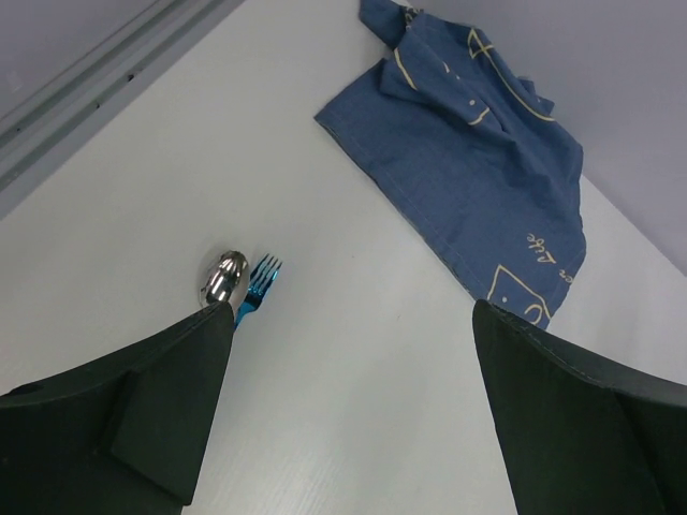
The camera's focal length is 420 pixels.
Of the pair pixel (320,156) and pixel (219,264), the one farther out is pixel (320,156).
Pixel (102,413) is at a depth of 7 cm.
The 3D distance between pixel (98,365) and pixel (320,156) comes to 41 cm.
The z-distance from the camera to pixel (73,370) is 9 cm.
The camera sees pixel (179,284) at a depth of 38 cm.
